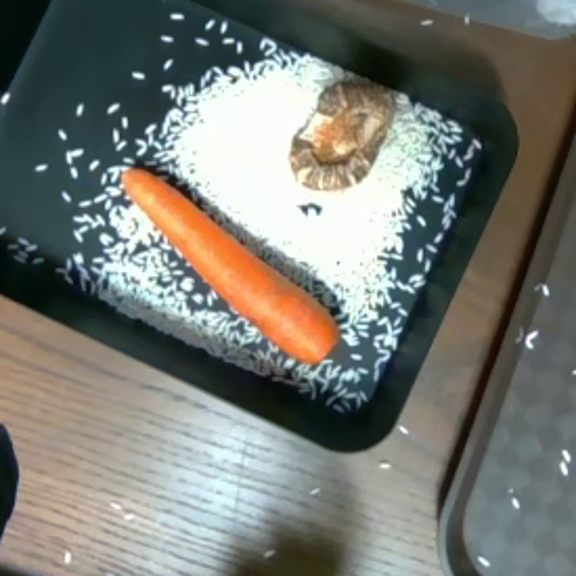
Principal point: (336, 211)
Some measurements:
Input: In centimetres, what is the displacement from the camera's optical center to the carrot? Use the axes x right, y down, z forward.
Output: -3.9, 4.1, 33.8
